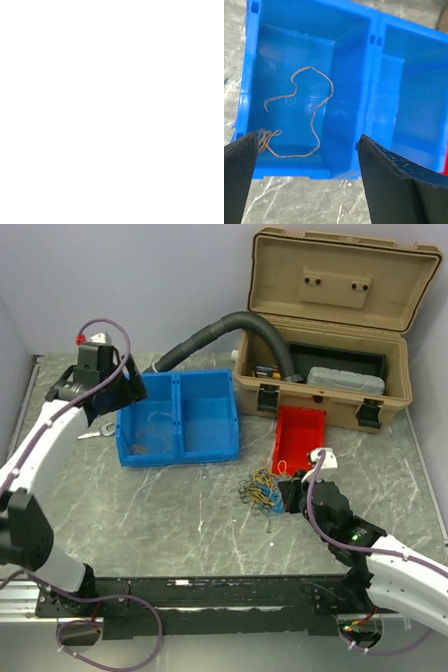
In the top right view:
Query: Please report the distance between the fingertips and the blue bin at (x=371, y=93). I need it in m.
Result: It measures 0.136 m.
